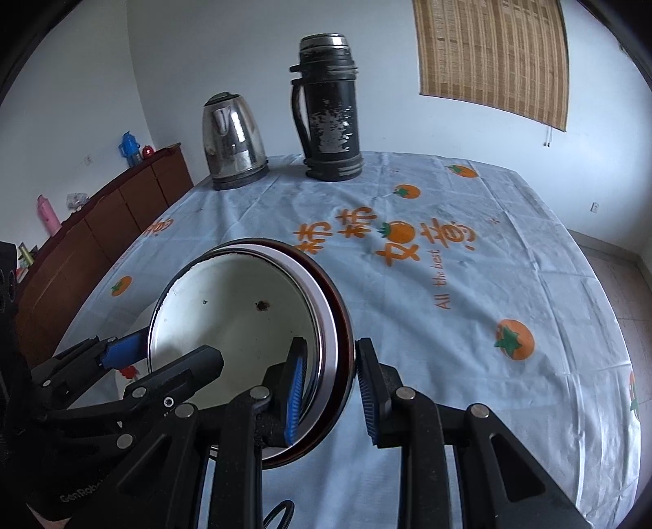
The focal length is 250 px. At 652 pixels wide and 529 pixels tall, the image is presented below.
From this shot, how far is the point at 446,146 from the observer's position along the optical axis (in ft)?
4.671

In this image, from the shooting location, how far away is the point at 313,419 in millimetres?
96

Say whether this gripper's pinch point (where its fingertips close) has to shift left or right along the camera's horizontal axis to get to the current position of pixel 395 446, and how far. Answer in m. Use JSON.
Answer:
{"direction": "right", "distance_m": 0.021}

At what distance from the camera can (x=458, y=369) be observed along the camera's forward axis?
0.205 metres

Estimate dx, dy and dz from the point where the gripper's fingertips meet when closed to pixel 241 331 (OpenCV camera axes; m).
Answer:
(-0.057, -0.003, 0.024)

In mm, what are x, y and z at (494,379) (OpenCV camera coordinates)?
(160, 96, 189)

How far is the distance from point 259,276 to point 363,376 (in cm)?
8.1

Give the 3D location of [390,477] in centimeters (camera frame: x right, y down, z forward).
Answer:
(4.9, 15.6, 14.7)

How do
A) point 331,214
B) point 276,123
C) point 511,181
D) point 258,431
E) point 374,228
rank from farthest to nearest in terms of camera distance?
point 276,123 > point 511,181 > point 331,214 > point 374,228 > point 258,431

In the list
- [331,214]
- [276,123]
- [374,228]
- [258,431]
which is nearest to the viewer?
[258,431]

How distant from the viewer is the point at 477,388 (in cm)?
18.7

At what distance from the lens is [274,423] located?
2.71 inches

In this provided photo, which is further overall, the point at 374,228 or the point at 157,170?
the point at 157,170

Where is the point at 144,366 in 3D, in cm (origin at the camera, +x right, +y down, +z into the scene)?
(-19.3, 9.0, 19.8)

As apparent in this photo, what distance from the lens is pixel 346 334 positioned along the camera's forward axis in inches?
4.20

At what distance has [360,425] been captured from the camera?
7.20 inches

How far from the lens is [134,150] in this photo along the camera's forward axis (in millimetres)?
1607

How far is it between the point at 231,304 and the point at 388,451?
0.544 feet

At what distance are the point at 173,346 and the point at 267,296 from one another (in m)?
0.069

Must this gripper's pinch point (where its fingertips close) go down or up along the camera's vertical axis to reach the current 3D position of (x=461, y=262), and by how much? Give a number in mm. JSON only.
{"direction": "up", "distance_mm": 60}

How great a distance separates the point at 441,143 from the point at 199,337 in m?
1.831

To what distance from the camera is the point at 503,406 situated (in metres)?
0.168

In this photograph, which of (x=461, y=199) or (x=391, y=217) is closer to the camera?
(x=391, y=217)

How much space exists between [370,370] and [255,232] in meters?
0.354

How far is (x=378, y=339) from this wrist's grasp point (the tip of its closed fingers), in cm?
12.4

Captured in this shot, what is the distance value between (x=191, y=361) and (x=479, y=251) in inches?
14.34

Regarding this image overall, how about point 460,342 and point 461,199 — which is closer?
point 460,342
